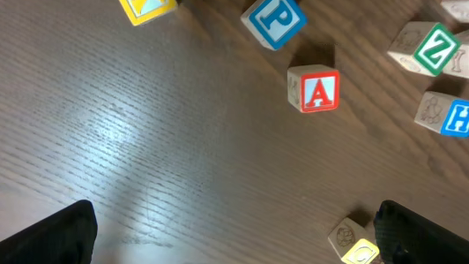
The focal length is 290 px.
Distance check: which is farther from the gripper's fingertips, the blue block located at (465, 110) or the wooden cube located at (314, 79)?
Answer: The blue block
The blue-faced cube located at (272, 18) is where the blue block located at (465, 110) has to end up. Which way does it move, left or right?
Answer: Left
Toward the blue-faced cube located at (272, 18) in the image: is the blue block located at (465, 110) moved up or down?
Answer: Up
